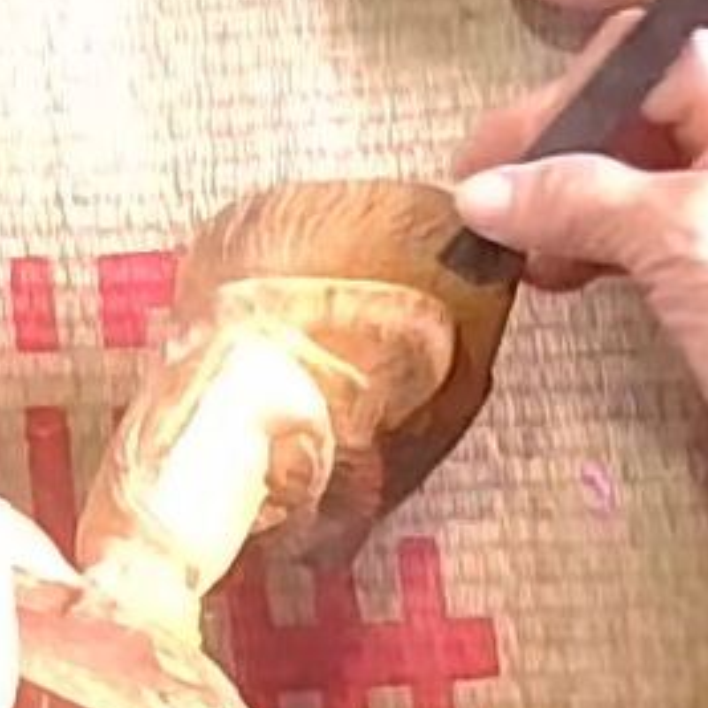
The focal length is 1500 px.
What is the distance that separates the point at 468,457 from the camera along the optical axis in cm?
46.8

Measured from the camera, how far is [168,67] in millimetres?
467

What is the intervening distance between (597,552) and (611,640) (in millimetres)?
26

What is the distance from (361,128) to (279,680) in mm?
173

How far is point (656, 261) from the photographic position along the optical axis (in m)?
0.332

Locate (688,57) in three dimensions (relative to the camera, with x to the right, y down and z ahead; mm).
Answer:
(76, -68, 345)

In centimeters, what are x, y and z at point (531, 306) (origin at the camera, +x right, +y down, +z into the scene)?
(5.4, -1.5, 46.4)

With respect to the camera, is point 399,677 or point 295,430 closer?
point 295,430

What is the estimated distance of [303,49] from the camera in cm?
46.2

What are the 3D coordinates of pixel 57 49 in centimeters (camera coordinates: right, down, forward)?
(-9.5, -9.8, 47.0)

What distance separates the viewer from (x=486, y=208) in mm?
357

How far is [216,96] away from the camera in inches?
18.36

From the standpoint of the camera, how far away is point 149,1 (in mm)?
465

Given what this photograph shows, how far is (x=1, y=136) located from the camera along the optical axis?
1.550 ft

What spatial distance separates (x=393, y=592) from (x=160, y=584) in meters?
0.142

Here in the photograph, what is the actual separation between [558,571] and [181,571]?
0.160 metres

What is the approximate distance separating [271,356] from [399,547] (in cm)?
12.7

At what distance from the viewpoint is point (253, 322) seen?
36.8 centimetres

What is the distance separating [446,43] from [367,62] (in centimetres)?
2.5
